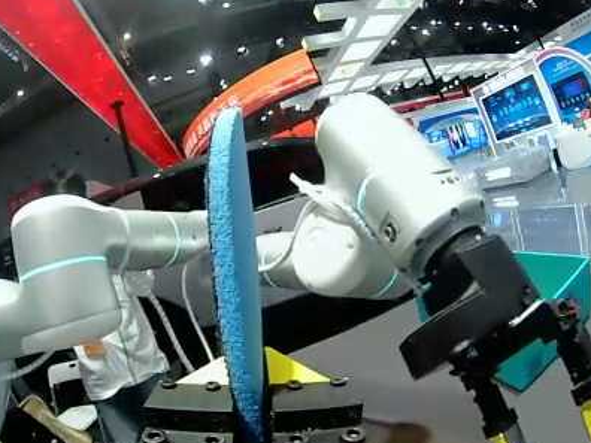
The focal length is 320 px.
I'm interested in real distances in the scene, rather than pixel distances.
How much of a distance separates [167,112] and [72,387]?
660.0cm

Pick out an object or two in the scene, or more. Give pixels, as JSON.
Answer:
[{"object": "insole", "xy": [239, 340]}]

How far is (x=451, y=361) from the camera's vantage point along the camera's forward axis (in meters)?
0.171

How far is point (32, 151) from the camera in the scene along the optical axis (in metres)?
4.935

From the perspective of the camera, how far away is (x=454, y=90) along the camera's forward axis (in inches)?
304.37

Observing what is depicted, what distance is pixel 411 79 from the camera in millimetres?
7816

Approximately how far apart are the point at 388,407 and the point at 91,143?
6983 millimetres

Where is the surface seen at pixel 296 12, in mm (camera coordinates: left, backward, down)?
(-181, -5887, -4587)

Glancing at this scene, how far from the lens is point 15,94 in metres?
3.967

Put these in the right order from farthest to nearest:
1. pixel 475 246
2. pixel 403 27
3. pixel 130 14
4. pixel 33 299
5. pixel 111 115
pixel 403 27 → pixel 111 115 → pixel 130 14 → pixel 33 299 → pixel 475 246

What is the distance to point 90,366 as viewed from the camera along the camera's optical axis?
0.932 meters

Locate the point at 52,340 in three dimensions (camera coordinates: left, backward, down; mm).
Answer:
(275, -266, 137)

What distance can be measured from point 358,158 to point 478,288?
0.493ft

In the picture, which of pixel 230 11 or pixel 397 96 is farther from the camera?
pixel 397 96

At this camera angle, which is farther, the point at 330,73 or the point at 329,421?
the point at 330,73

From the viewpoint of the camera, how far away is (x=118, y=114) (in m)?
5.616

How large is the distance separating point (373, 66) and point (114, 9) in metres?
6.388

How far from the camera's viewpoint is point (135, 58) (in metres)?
5.233
